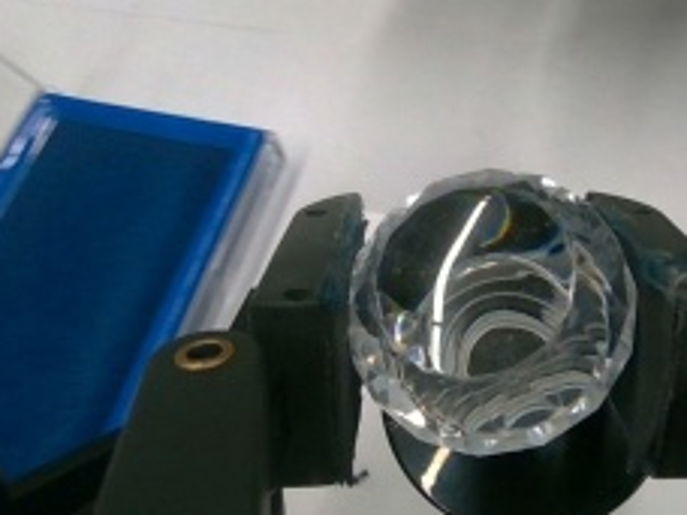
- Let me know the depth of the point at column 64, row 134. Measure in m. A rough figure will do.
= 0.23
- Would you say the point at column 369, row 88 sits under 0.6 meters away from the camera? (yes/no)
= Yes.
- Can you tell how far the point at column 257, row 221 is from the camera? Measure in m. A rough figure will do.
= 0.22
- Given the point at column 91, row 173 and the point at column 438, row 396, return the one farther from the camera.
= point at column 91, row 173
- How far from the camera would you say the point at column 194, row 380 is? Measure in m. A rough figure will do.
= 0.08
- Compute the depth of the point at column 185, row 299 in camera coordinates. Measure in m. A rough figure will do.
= 0.19
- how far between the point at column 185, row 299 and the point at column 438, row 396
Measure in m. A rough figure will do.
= 0.12
